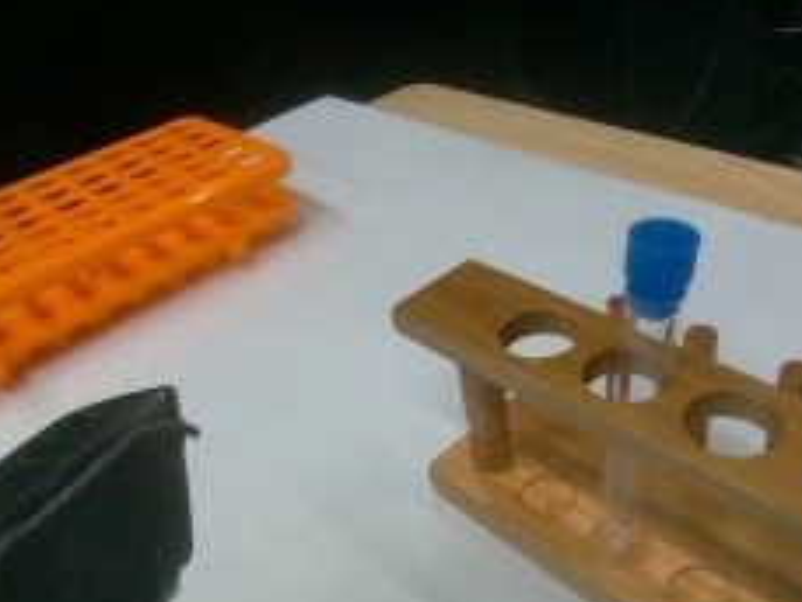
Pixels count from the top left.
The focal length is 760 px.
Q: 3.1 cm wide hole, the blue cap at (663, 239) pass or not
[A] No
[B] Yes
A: B
